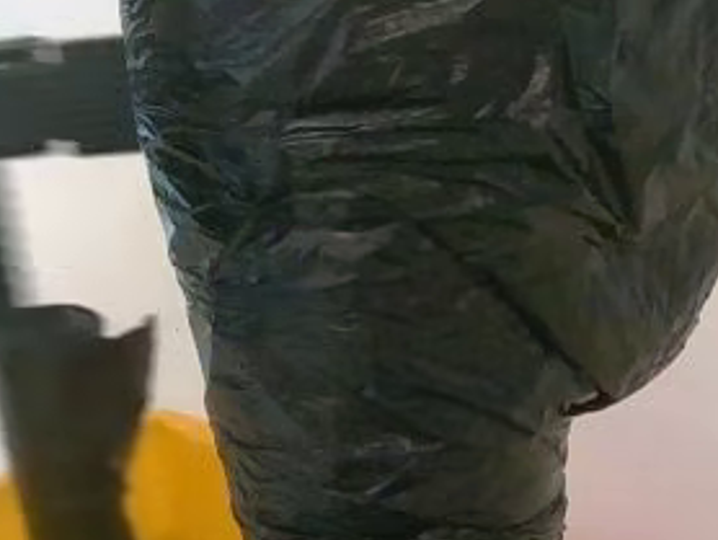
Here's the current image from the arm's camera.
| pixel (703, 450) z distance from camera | 0.385 m |
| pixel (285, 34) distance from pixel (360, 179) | 0.014 m |
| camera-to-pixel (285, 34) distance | 0.092 m |
